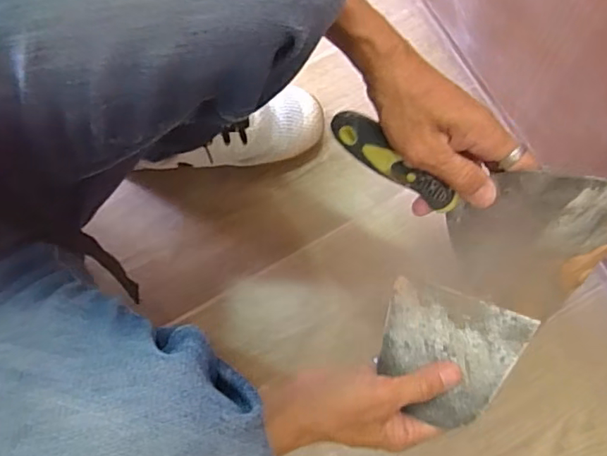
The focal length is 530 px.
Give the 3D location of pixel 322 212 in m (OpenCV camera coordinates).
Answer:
(0.022, -0.018, 0.616)

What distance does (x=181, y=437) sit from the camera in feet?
0.547

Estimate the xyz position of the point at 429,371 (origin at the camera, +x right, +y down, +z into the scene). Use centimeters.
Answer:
(9.3, 10.5, 38.6)

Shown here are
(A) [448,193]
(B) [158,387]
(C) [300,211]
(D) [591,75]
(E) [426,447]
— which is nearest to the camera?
(B) [158,387]

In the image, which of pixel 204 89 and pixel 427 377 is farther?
pixel 427 377

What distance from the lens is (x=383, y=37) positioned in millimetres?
338

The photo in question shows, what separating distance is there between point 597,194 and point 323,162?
35.0 cm

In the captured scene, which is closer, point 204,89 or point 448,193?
point 204,89

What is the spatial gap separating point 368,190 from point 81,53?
1.349 ft

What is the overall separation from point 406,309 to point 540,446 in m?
0.272

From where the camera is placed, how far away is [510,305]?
1.246ft

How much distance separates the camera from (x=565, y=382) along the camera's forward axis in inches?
22.02

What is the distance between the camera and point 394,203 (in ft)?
1.974

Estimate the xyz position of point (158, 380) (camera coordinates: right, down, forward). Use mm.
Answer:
(-47, 50, 178)

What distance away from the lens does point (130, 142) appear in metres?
0.303

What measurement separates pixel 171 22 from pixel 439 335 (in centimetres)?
28.7

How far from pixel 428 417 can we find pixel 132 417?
271 mm

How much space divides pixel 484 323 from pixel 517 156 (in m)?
0.125

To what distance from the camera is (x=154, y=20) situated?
0.693 feet

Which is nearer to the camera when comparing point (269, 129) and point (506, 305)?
point (506, 305)

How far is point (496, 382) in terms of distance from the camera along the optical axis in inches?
14.70

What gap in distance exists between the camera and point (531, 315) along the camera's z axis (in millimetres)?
372

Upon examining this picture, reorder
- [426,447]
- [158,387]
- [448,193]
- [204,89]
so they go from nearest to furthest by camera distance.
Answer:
[158,387] < [204,89] < [448,193] < [426,447]
